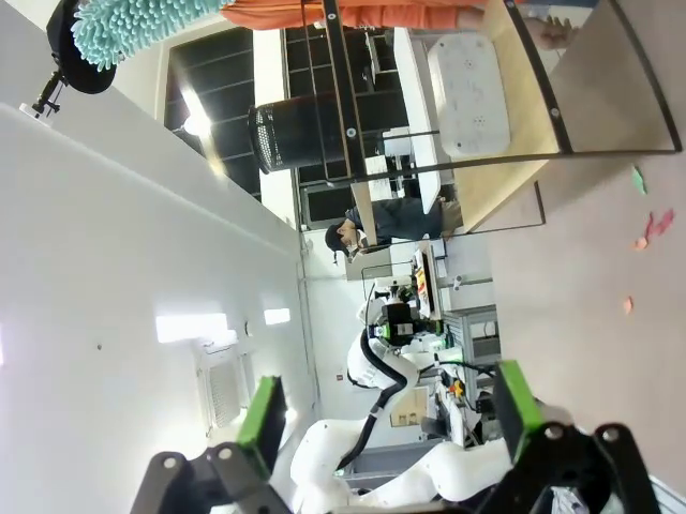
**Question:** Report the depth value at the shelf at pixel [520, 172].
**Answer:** Approximately 0.36 metres.

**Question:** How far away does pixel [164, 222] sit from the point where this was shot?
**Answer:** Approximately 2.66 metres.

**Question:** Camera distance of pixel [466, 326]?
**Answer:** About 2.35 metres from the camera.

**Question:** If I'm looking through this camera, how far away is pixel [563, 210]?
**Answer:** Its depth is about 0.55 metres.

